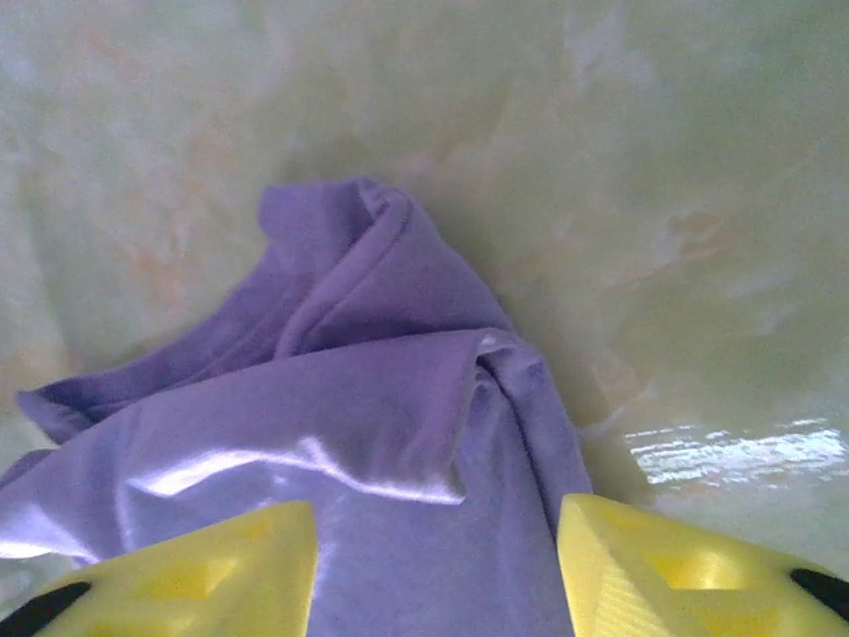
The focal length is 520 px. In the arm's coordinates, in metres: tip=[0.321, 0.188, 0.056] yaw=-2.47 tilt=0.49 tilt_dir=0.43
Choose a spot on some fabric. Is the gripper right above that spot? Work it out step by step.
Fabric: at (361, 384)
Spot straight below the gripper: (473, 472)
Offset right in the image ≈ -0.027 m
Offset up in the image ≈ 0.014 m
Image right, in the arm's axes = (cos(yaw), sin(yaw)) = (cos(-2.47), sin(-2.47)) = (-0.783, -0.622)
Image up, in the arm's axes = (-sin(yaw), cos(yaw)) = (0.622, -0.783)
Move = offset right × image right + offset up × image up = -0.027 × (-0.783, -0.622) + 0.014 × (0.622, -0.783) = (0.030, 0.006) m
New position = tip + move = (0.321, 0.188) + (0.030, 0.006) = (0.351, 0.194) m
Distance to move = √(0.030² + 0.006²) = 0.031 m
Lined up (within 0.02 m)? 0.031 ≥ 0.02, so no
